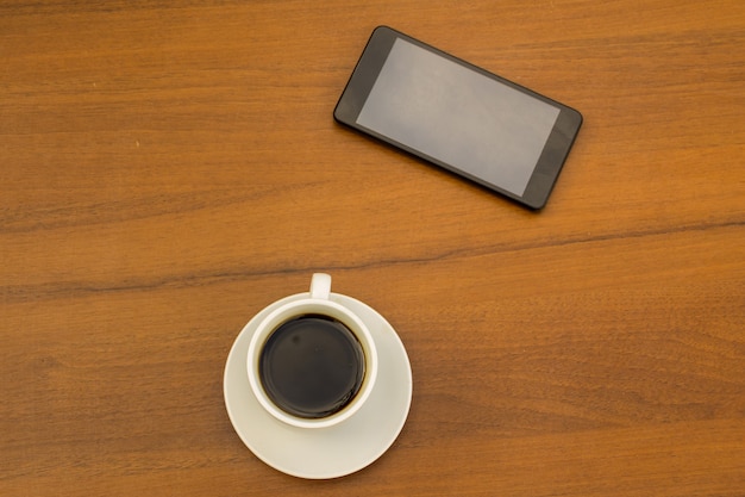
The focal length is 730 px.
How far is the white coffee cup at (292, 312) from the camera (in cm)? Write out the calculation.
Edge pixels: (261, 406), (361, 319)
True size ~ 8.7 cm
Size in the image = sqrt((361 - 261)**2 + (406 - 319)**2) = 133 px
Depth = focal length * true size / size in the image = 730 * 8.7 / 133 = 47.8 cm
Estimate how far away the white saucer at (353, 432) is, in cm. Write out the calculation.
Edge pixels: (223, 385), (412, 385)
True size ~ 12.8 cm
Size in the image = 412 - 223 = 189 px
Depth = focal length * true size / size in the image = 730 * 12.8 / 189 = 49.4 cm
